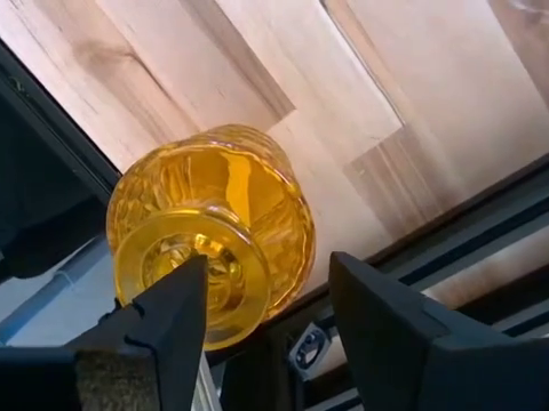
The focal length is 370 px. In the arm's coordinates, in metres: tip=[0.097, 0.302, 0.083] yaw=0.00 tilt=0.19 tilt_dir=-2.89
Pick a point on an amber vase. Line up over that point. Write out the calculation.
Amber vase: pixel (211, 230)
Where the gripper would land: (270, 269)
Offset right in the image ~ -0.016 m
Offset up in the image ~ 0.016 m
Image right, in the arm's axes = (cos(yaw), sin(yaw)) = (cos(0.00), sin(0.00)) = (1.000, 0.000)
Image up, in the arm's axes = (-sin(yaw), cos(yaw)) = (0.000, 1.000)
Move = offset right * image right + offset up * image up = -0.016 * (1.000, 0.000) + 0.016 * (0.000, 1.000) = (-0.016, 0.016) m
New position = tip + move = (0.097, 0.302) + (-0.016, 0.016) = (0.081, 0.318) m
Distance to move = sqrt((-0.016)**2 + 0.016**2) = 0.023 m
Lined up to begin with (within 0.02 m)? 0.023 >= 0.02, so no
